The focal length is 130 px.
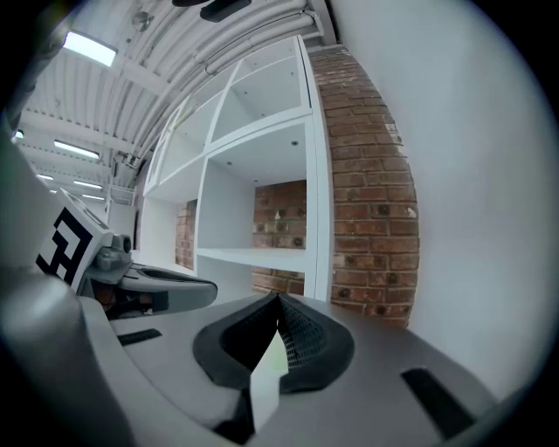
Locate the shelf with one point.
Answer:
(254,256)

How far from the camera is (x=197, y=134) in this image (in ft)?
1.772

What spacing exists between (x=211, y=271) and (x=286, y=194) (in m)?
0.376

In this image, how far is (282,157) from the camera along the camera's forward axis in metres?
0.298

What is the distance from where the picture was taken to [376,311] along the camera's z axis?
0.341 metres

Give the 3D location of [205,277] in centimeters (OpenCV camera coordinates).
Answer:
(-17.7, 12.4, 27.7)

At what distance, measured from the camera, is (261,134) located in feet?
0.735

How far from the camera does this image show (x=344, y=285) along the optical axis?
396 millimetres

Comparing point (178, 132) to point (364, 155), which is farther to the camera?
point (178, 132)

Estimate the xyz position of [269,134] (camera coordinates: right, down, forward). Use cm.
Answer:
(-2.1, -17.1, 22.1)

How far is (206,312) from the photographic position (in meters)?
0.061

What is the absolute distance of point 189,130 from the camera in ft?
1.663

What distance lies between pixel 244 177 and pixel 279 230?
0.233 metres

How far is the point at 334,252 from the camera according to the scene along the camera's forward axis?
422mm

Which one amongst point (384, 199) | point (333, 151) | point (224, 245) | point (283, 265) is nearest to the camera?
point (283, 265)

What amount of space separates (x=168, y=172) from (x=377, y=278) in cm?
95.0

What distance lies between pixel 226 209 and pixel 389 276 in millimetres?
542

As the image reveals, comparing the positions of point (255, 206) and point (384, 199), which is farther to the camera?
point (255, 206)

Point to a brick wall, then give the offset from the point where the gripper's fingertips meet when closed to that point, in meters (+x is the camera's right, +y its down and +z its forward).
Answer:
(367,219), offset (0.292, -0.070, 0.286)
